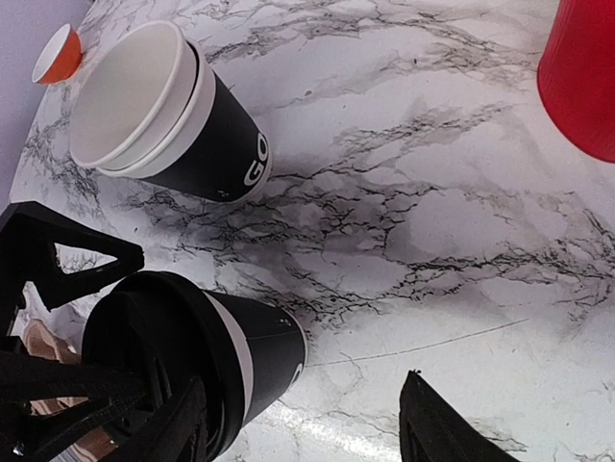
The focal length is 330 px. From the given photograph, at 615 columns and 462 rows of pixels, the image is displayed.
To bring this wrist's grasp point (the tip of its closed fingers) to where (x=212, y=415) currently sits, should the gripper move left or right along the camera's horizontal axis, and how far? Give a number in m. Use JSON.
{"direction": "left", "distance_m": 0.031}

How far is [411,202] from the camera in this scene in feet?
0.66

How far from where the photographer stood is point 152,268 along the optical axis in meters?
0.27

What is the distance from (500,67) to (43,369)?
30.5 cm

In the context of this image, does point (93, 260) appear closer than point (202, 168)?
No

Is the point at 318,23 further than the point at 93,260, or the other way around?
the point at 93,260

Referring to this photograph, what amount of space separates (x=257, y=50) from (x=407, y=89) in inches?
5.83

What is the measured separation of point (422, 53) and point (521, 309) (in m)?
0.19

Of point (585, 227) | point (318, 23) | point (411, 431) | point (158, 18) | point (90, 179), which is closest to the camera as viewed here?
point (411, 431)

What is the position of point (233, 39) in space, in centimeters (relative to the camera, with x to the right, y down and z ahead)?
(-6.7, -19.0, 29.4)

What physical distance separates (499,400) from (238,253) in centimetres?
20.5

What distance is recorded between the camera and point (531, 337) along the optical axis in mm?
158

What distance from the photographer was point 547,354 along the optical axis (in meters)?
0.15

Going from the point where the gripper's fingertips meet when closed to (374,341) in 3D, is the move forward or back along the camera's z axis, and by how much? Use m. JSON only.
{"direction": "forward", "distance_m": 0.101}

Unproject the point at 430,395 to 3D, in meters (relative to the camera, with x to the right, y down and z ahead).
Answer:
(0.035, 0.045, 0.077)

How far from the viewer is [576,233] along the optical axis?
157mm

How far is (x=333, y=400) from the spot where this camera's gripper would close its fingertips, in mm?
120

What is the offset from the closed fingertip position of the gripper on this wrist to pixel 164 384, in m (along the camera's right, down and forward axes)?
(-0.047, 0.002, 0.005)

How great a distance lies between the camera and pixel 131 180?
1.008 feet

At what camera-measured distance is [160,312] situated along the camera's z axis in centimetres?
11.0

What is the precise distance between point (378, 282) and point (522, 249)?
0.309 ft

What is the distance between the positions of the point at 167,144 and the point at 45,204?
0.39 m

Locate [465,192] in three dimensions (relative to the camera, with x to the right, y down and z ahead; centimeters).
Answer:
(10.4, -2.2, 19.0)

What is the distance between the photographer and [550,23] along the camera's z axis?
180mm

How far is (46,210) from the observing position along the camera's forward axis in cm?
14.9

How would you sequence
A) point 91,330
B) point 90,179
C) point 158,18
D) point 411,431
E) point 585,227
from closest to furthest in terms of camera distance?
point 411,431 < point 91,330 < point 585,227 < point 90,179 < point 158,18

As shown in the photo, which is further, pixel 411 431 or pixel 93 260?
pixel 93 260
